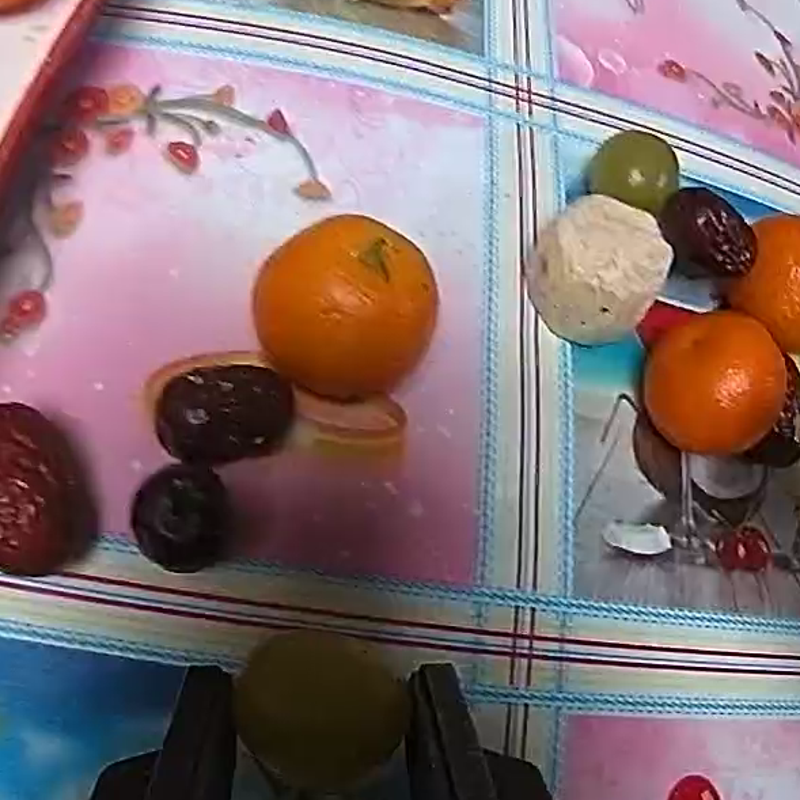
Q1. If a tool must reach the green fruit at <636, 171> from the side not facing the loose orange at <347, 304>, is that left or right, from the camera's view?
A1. right

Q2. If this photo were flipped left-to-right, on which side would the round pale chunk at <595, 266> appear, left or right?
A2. left

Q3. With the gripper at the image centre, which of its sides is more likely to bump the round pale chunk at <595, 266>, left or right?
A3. right

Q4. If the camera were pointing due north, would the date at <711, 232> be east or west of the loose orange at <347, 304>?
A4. east

